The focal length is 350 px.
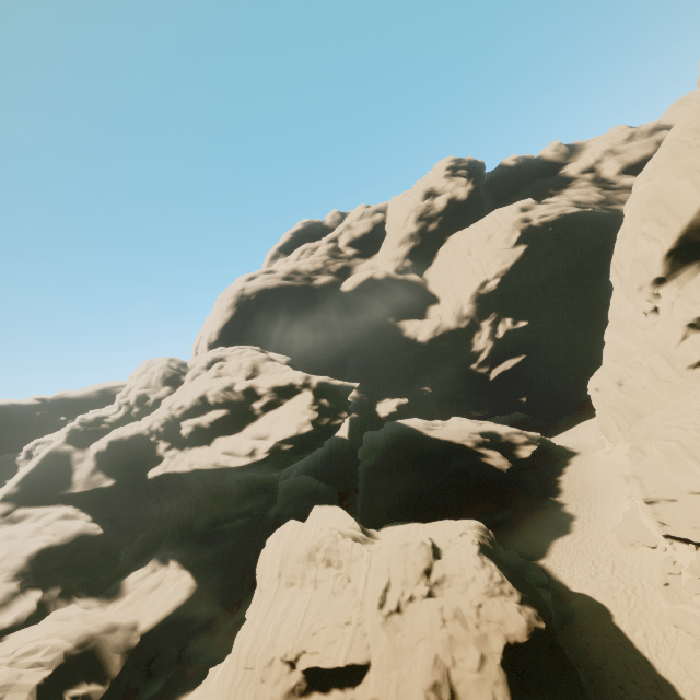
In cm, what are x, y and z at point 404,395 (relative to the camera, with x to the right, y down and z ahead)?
(1043, 875, 6744)

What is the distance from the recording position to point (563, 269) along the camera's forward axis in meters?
65.3

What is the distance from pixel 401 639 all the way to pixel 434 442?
2474cm

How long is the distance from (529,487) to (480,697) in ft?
80.1

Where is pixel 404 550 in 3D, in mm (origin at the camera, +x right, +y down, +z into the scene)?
(2765, 10250, 17875)

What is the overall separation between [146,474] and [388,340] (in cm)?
5344

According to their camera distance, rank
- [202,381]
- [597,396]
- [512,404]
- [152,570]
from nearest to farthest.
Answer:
[152,570] → [597,396] → [202,381] → [512,404]

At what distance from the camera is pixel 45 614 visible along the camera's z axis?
24.8 metres

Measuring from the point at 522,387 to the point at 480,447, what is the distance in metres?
33.4

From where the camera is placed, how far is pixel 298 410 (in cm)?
3378

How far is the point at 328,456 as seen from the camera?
57562mm

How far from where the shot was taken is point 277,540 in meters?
21.8

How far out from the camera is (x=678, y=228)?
2375cm

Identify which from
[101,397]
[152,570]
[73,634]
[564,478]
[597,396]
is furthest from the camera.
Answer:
[101,397]

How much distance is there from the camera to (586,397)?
61844 mm

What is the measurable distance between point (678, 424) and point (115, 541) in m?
46.5

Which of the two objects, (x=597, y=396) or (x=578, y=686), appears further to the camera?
(x=597, y=396)

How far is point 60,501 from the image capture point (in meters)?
35.5

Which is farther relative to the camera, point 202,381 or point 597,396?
point 202,381

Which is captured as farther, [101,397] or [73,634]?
[101,397]

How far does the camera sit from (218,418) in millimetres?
35938

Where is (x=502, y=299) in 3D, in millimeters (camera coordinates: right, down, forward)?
(28499, -9500, 65375)

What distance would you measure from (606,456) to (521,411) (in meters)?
31.2
